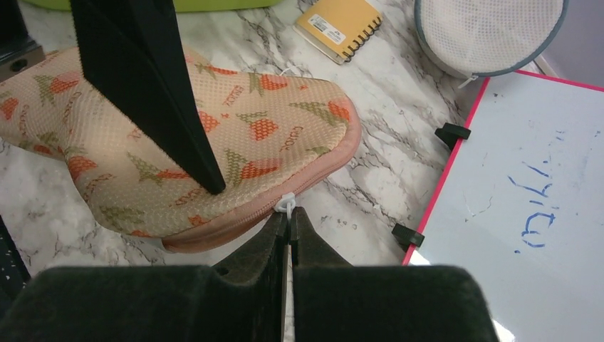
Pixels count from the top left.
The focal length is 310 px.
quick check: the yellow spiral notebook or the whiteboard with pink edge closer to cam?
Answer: whiteboard with pink edge
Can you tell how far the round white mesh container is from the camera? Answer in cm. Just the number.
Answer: 37.2
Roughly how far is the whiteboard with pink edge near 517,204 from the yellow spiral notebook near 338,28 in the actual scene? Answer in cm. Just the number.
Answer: 29.2
